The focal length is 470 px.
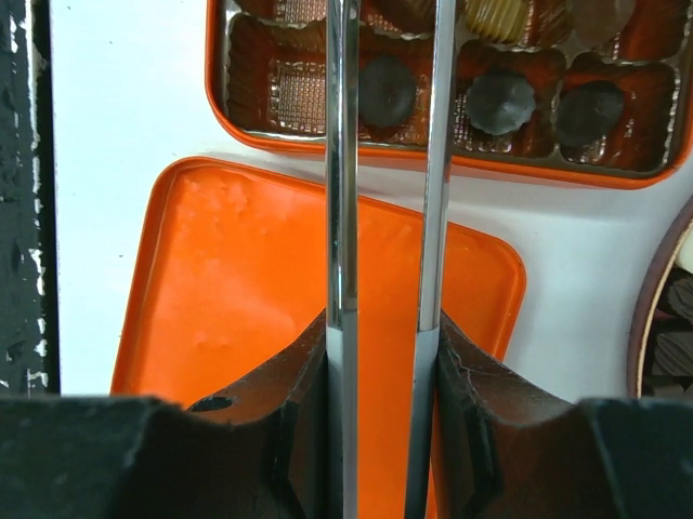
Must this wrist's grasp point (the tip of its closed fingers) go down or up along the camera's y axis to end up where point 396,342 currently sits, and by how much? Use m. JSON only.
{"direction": "down", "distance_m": 0.025}

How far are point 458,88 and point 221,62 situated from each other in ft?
0.33

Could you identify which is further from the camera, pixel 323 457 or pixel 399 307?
pixel 399 307

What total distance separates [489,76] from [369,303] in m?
0.12

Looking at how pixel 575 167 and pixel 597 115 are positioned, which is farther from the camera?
pixel 597 115

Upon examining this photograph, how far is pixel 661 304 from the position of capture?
216 mm

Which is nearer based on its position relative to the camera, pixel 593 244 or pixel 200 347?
pixel 593 244

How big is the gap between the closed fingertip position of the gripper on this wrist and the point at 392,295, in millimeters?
88

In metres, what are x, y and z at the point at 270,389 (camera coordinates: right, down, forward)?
(-0.013, 0.023, 0.083)

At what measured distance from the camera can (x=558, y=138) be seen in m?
0.19

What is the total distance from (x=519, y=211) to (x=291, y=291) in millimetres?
120

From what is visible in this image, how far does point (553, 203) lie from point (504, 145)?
4.1 centimetres

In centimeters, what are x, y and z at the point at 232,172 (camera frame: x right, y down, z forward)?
(-5.5, -4.2, 23.2)

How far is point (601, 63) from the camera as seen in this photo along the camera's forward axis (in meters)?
0.17

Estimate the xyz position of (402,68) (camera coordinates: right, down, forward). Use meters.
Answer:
(0.024, -0.083, 0.202)

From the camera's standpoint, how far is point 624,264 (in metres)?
0.23

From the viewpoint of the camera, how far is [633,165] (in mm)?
185

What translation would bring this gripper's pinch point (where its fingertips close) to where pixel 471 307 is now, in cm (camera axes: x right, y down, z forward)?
(5.2, 0.7, 8.5)

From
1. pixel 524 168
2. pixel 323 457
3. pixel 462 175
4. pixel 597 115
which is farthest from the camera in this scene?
pixel 462 175

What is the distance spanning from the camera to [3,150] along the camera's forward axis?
0.793 feet

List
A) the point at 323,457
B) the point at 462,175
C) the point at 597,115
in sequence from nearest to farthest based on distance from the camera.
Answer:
the point at 323,457 → the point at 597,115 → the point at 462,175

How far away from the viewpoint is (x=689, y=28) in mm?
163

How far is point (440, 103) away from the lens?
9.3 centimetres

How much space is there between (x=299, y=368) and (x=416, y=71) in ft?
0.52

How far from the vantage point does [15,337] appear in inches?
10.10

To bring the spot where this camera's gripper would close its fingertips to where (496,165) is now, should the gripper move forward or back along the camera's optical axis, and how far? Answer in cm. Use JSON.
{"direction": "forward", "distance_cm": 2.0}

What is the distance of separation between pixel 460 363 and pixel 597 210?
0.17m
